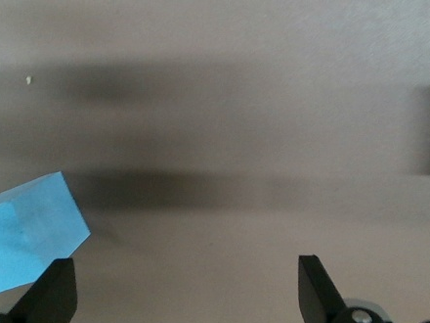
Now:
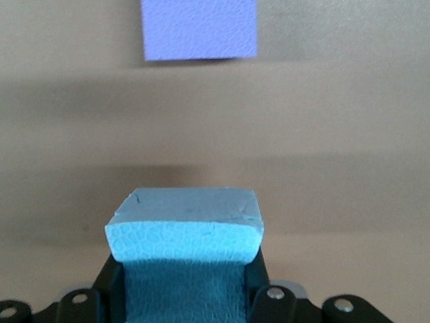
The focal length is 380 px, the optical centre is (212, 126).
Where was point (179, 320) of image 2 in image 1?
out of view
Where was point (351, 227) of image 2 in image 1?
out of view
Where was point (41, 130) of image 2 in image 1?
[325, 219]
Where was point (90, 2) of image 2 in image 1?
[396, 108]
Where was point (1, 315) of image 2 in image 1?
on the gripper
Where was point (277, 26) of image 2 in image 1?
out of view
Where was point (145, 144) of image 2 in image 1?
[425, 240]
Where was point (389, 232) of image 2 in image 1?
out of view
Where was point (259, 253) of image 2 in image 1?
on the gripper
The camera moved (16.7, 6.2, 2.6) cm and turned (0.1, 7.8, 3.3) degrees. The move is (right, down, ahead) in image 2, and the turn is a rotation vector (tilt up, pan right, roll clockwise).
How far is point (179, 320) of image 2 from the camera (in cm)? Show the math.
Match in image 1: out of view, so can't triangulate
Depth ≈ 13.8 cm
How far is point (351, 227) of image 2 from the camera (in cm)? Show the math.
Match in image 1: out of view, so can't triangulate
Depth ≈ 28.0 cm
